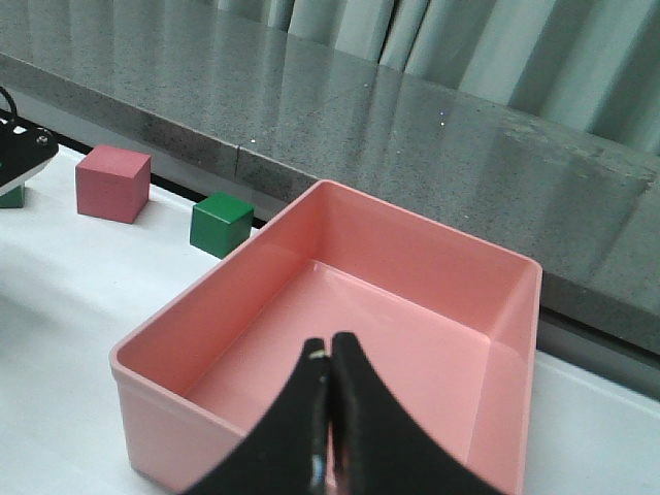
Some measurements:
> Please tell me the depth of the spot at pixel (338, 396) as seen from the camera. Answer in millimeters. Return JSON.
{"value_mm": 89}
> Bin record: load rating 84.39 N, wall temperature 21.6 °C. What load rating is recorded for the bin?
84.39 N
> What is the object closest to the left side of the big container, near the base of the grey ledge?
a green block
> Quick one: depth of the pink bin at pixel (330, 187) (millimeters)? Return JSON.
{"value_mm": 534}
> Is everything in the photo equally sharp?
No, the dark part at the bottom centre is blurry while the rest is fairly clear.
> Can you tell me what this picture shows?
An empty pink bin sits on a white surface beside a dark grey stone-like ledge, with a few red and green blocks to the left and dark gripper parts at the edges.
